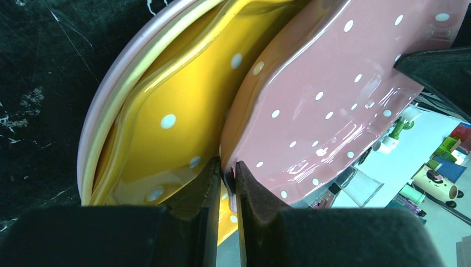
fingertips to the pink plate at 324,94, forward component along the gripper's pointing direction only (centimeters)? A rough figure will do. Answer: 4 centimeters
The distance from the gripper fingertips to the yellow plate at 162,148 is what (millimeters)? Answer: 48 millimeters
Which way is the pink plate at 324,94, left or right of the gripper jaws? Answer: right
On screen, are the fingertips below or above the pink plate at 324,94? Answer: below
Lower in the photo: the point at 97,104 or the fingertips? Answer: the fingertips
